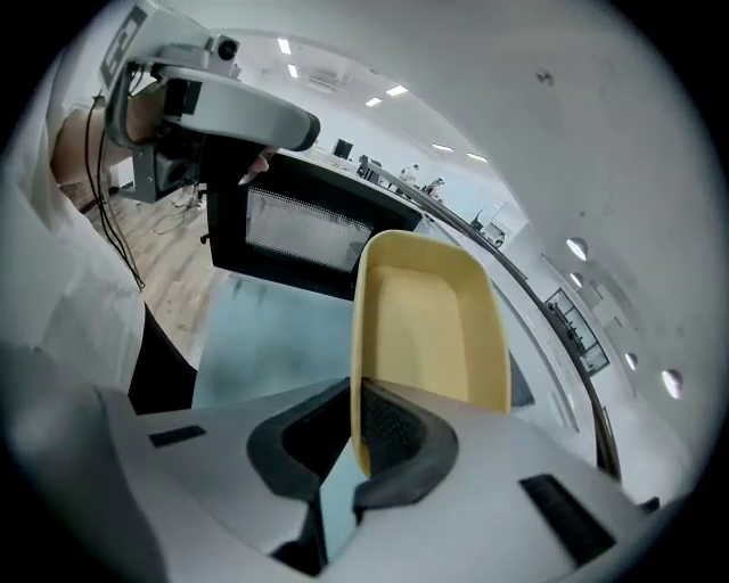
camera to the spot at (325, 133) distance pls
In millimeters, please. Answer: 4428
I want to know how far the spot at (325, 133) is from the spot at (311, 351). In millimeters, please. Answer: 6877
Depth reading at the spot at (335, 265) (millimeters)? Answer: 343
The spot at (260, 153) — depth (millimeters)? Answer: 92
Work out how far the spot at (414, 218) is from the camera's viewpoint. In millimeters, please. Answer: 268
